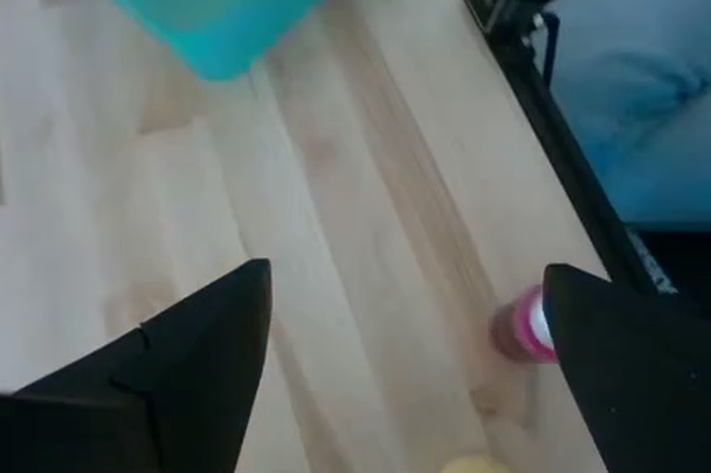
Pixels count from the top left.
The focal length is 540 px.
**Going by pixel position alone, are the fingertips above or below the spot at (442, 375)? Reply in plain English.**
In the picture, the fingertips are above the spot at (442, 375).

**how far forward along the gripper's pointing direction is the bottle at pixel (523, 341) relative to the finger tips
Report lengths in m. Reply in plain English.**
The fingertips would come level with the bottle at pixel (523, 341) after a forward move of 0.093 m.

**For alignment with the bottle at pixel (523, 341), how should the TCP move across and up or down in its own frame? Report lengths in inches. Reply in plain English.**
To center the bottle at pixel (523, 341) on the tool axis, the gripper moves 2.3 in to the right and 3.2 in down.

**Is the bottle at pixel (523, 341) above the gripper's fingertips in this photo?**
No.

